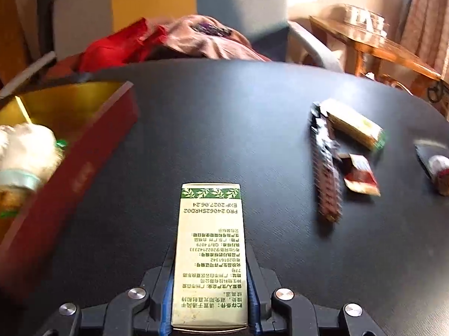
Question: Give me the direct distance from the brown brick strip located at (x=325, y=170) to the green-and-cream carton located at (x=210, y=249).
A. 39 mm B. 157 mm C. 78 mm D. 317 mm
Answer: B

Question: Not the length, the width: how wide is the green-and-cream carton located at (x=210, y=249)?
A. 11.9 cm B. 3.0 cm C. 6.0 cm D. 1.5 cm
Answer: B

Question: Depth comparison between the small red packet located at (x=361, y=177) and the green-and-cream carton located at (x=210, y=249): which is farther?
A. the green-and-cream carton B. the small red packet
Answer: B

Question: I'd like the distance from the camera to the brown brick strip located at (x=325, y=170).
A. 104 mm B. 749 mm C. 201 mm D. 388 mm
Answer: C

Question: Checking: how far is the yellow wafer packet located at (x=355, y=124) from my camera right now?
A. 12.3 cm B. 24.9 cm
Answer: B

